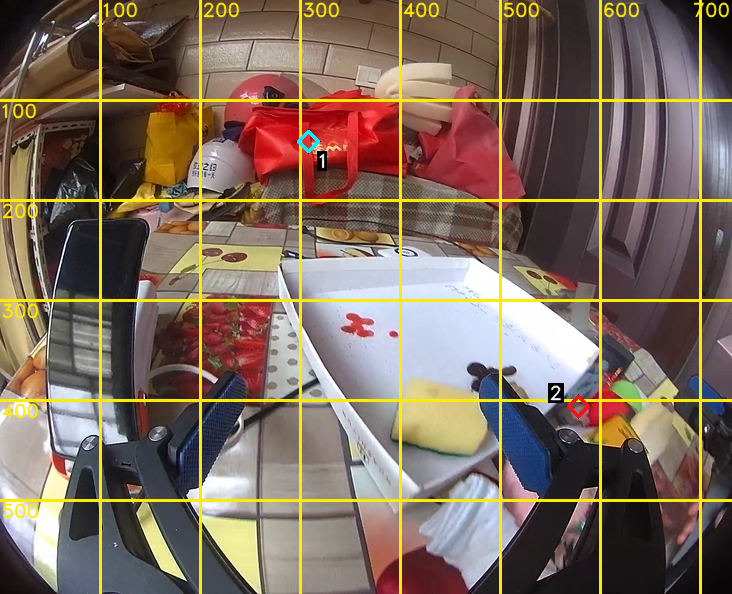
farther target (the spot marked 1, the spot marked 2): The spot marked 1
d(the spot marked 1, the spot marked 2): 26.2 inches
